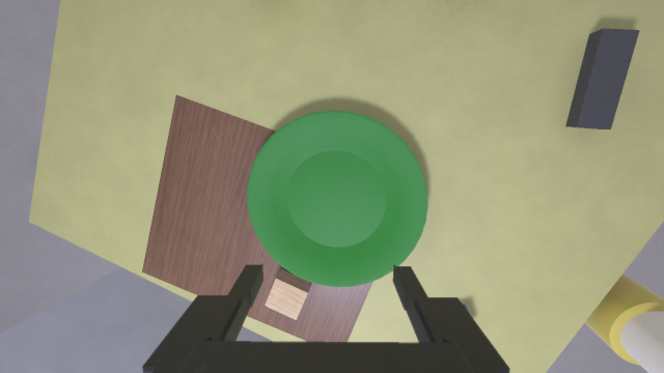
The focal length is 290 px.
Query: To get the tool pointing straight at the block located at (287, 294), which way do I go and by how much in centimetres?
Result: Left: 6.0 cm, down: 16.3 cm.
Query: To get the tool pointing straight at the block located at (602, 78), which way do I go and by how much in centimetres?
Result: Right: 29.0 cm, up: 12.4 cm.
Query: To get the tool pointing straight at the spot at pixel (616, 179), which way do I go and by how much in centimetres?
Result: Right: 34.1 cm, up: 1.2 cm.
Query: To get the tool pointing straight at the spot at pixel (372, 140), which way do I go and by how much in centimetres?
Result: Right: 5.5 cm, up: 5.6 cm.
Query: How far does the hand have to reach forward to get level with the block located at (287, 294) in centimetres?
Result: 24.0 cm.
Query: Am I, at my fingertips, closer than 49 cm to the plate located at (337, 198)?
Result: Yes.
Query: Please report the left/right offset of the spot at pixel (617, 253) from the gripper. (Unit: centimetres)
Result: Right: 35.9 cm.
